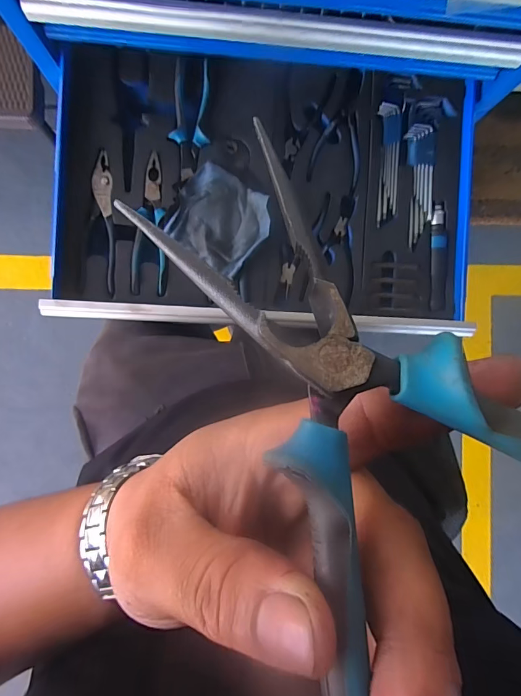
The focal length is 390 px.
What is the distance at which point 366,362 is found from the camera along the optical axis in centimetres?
9.8

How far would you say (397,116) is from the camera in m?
0.570

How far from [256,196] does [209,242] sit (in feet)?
0.296

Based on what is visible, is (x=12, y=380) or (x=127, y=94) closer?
(x=127, y=94)

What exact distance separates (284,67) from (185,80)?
0.466 feet

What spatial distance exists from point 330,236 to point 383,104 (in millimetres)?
207

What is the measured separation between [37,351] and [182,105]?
101.4cm

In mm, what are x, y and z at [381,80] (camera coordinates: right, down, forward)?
(180, -399, 565)

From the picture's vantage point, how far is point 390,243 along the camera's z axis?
0.582 meters

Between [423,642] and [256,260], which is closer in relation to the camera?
[423,642]

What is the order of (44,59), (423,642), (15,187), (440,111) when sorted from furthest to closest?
(15,187) → (440,111) → (44,59) → (423,642)

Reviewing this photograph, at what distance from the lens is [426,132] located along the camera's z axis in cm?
57.1

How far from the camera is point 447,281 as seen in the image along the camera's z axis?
584 mm

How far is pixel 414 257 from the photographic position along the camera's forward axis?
586mm

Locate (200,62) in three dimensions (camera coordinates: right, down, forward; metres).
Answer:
(-0.084, -0.402, 0.529)

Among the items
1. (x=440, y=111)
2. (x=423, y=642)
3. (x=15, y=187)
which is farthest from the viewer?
(x=15, y=187)

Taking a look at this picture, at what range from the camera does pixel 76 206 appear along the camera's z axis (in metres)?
0.537

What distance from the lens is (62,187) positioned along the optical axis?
0.528m

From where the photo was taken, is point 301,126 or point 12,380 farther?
point 12,380

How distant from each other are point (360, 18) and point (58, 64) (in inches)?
15.82

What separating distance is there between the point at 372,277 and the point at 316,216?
12.3cm

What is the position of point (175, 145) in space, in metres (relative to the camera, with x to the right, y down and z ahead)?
(-0.121, -0.289, 0.540)

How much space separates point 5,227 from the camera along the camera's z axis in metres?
1.240
